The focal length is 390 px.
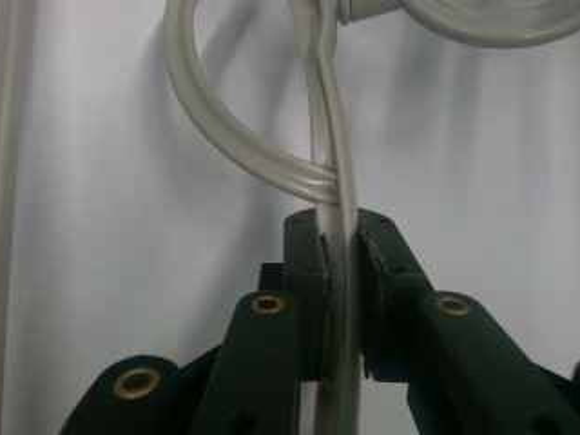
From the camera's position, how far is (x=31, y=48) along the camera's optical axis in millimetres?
135

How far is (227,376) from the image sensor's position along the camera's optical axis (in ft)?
0.177

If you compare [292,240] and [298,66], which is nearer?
[292,240]

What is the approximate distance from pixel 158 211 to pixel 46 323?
3.7 cm

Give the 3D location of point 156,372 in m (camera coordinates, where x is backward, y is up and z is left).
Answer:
(-0.058, -0.023, 0.019)

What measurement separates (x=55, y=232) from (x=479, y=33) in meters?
0.116

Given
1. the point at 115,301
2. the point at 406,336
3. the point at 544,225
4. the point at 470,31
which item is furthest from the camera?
the point at 544,225

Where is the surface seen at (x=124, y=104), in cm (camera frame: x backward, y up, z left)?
(-12.9, 3.7, 5.4)

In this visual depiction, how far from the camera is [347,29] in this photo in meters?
0.176

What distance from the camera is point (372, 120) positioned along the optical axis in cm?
15.9

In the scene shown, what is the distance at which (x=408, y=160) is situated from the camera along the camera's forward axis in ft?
0.507

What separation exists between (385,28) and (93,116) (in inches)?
5.23

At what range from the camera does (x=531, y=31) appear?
0.304 ft

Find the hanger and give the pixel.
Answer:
(328, 116)

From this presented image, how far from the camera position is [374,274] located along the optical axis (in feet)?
0.255

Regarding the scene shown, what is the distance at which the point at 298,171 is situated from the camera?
0.096 metres

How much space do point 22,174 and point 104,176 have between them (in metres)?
0.020

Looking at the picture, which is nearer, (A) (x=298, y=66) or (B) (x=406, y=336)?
(B) (x=406, y=336)
